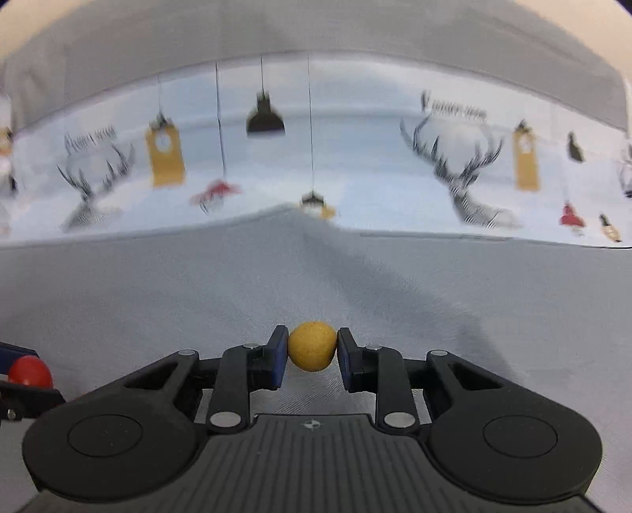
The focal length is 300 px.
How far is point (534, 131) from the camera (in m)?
0.379
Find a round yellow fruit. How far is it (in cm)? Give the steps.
Location: (312, 341)
Opposite edges: (312, 321), (312, 371)
Span in the image = 371 - 321 = 50 px
Actual span ≈ 2.2 cm
Distance = focal length × actual span / span in the image = 300 × 2.2 / 50 = 13.2 cm
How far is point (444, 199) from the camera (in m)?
0.397
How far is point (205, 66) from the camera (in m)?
0.342
